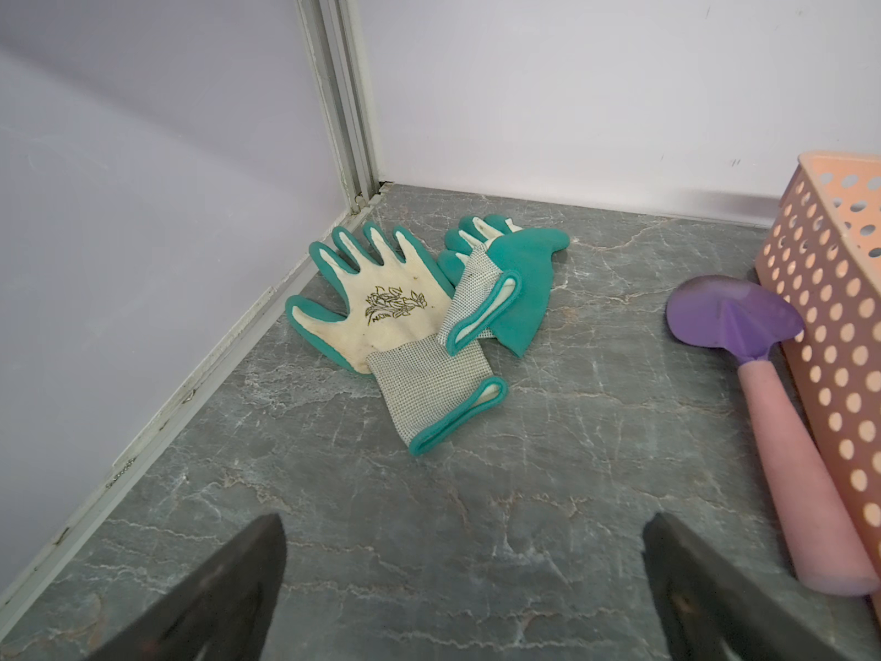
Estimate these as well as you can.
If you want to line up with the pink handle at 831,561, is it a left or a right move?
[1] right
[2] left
[1] right
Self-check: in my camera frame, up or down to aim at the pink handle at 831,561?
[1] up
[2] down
[2] down
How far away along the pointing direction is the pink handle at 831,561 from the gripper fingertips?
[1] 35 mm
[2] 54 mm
[1] 35 mm
